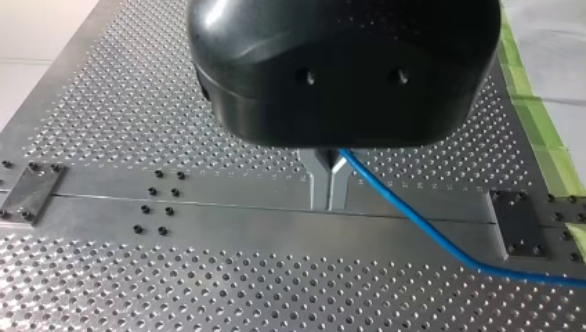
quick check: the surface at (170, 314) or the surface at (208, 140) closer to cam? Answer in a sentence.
It's the surface at (170, 314).
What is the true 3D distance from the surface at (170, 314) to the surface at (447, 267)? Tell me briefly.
About 31.6 cm apart.
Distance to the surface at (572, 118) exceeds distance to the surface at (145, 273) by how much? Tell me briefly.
by 19.1 cm
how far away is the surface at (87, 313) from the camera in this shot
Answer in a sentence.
That's 44.8 cm.
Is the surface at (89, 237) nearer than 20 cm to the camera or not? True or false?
false
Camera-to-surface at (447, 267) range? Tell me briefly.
49.3 cm.
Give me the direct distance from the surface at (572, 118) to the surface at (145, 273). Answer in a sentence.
The distance is about 67.3 cm.
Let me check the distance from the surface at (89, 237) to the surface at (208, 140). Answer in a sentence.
The distance is about 20.7 cm.
